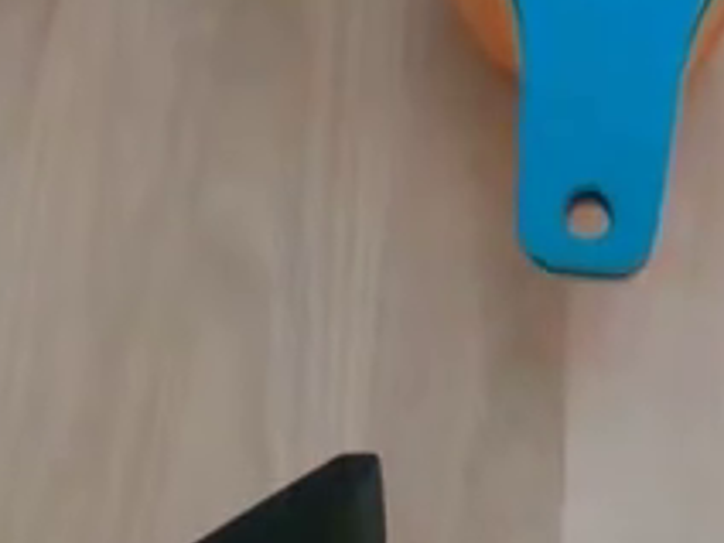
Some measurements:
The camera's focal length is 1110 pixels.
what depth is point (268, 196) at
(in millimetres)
283 mm.

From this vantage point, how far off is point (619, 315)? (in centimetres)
26.5 cm.

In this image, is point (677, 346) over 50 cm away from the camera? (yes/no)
No.

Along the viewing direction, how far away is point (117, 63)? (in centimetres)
29.9 cm.

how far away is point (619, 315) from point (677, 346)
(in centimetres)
1.6 cm.

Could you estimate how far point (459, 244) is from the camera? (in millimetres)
275 mm.

